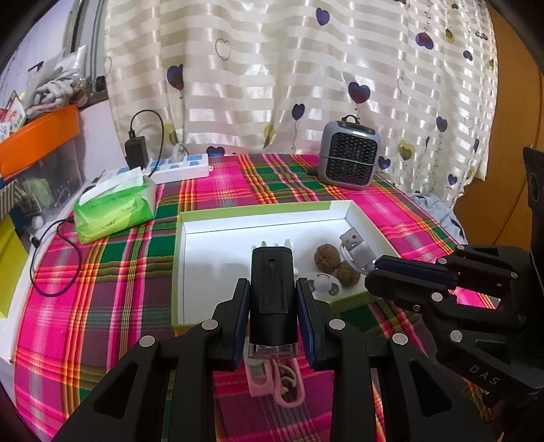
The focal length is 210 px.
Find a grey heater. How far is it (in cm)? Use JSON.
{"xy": [348, 154], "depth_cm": 35.6}
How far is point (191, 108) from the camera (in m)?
0.369
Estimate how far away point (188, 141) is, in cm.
43.0
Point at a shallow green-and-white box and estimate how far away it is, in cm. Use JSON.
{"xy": [216, 241], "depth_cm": 25.3}
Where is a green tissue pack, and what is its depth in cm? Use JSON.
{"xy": [119, 203], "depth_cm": 24.3}
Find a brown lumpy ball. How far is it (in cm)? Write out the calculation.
Position in the image: (327, 257)
Edge pixels: (318, 268), (335, 248)
Size in the image = sqrt((335 - 318)^2 + (268 - 248)^2) = 26 px
Actual size ≈ 2.9 cm
Distance from the camera = focal length * actual size / size in the image = 210 * 2.9 / 26 = 23.4 cm
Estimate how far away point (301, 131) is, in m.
0.485
